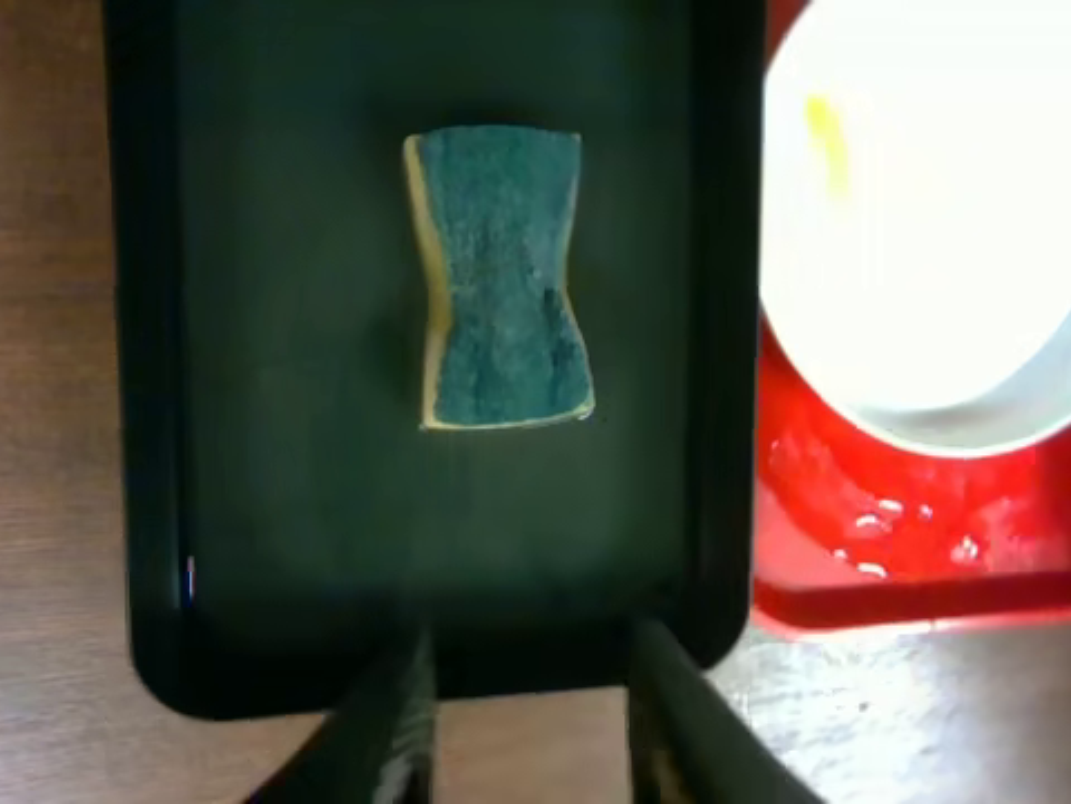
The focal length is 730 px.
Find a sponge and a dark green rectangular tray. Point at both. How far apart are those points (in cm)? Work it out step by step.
Sponge: at (494, 175), depth: about 21.7 cm
Dark green rectangular tray: at (335, 525), depth: about 24.5 cm
Offset in the image plane: about 12.3 cm
Depth offset = 24.5 - 21.7 = 2.8 cm
Total distance = sqrt(offset in the image plane^2 + depth offset^2) = sqrt(12.3^2 + 2.8^2) = 12.6 cm
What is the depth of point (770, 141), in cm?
26.4
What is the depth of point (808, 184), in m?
0.269
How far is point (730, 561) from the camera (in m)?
0.249
